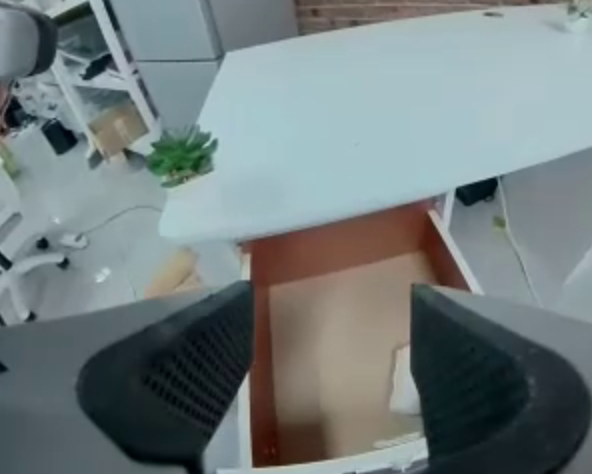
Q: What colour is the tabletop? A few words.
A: White, slightly bluish
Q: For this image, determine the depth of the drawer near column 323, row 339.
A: The range from the camera to the drawer near column 323, row 339 is 48 centimetres.
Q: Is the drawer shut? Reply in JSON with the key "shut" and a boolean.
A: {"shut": false}
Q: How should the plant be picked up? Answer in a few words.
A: Gently, without crushing its leaves
